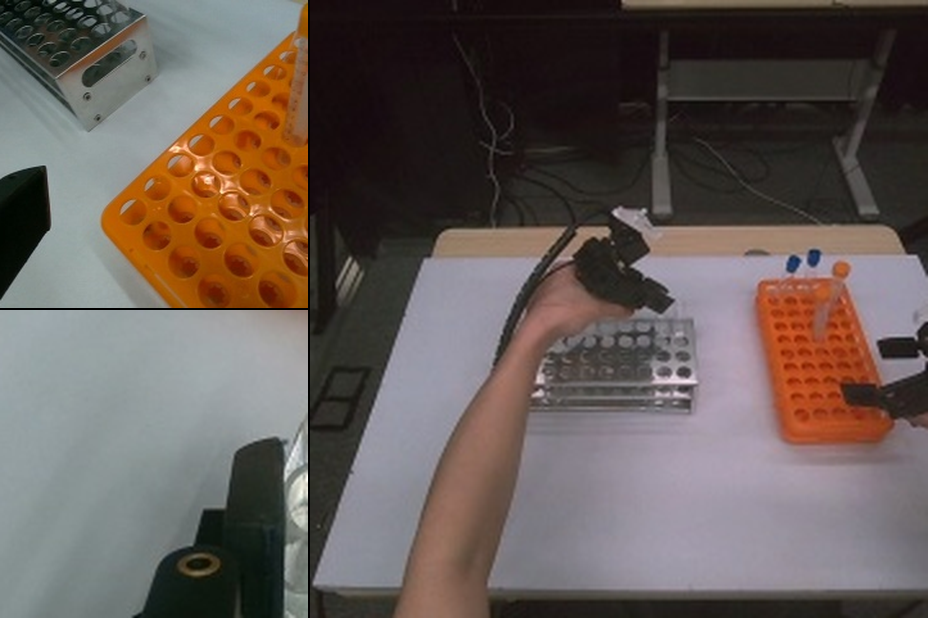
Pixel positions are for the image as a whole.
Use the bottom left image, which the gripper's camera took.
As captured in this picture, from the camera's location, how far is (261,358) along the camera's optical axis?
0.253 metres

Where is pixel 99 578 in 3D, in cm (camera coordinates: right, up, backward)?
(-2.1, -4.6, -22.2)

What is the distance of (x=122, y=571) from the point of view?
221 millimetres

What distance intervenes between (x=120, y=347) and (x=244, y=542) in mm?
203

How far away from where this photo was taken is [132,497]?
0.233 meters

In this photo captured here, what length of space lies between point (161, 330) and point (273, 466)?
0.187 m

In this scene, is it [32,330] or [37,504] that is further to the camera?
[32,330]

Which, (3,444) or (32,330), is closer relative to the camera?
(3,444)

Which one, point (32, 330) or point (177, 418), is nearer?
point (177, 418)

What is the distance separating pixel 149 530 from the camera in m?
0.226

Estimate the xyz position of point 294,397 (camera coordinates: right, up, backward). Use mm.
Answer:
(68, 32, -242)

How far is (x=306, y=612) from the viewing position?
0.410ft

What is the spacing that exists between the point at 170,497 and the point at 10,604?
0.075 meters

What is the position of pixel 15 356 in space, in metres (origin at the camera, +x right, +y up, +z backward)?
(-0.065, 0.052, -0.270)

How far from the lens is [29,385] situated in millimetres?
263

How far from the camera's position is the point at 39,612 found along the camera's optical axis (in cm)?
22.0

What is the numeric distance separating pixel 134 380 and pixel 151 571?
92 millimetres

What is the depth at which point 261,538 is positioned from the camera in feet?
0.249

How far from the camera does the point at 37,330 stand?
0.275m

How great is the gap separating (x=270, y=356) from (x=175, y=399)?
5.3cm

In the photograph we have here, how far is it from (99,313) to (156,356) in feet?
0.131
